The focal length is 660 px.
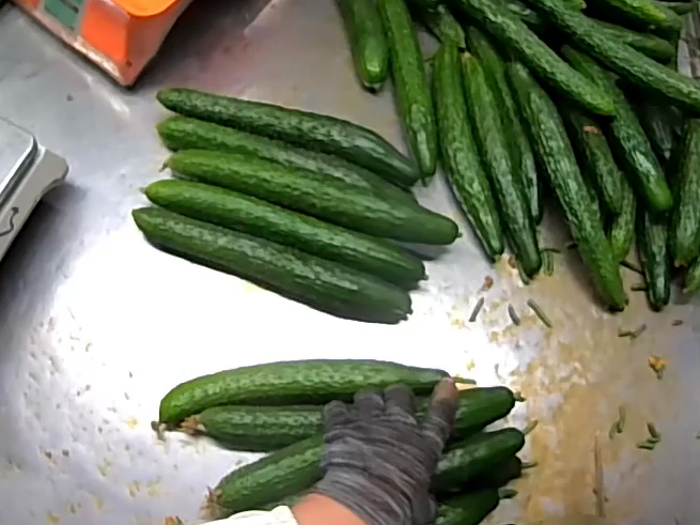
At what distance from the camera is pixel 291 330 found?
1.910ft

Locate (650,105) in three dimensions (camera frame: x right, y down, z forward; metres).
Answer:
(0.336, -0.169, 0.664)

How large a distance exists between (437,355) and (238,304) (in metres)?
0.184

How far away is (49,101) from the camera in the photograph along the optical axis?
63.9 cm

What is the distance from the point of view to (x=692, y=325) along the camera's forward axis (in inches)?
24.33

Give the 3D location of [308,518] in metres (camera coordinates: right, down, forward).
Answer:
(-0.029, 0.166, 0.402)

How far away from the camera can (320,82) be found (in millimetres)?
684

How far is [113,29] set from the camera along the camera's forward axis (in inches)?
23.15

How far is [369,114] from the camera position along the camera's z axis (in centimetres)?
67.5

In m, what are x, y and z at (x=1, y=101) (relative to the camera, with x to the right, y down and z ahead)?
(-0.386, -0.161, 0.632)

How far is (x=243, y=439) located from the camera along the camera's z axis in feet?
1.705

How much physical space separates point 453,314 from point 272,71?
0.318m

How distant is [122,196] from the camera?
0.610 meters

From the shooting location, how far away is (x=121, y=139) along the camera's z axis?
24.90 inches

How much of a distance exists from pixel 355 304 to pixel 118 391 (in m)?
0.222
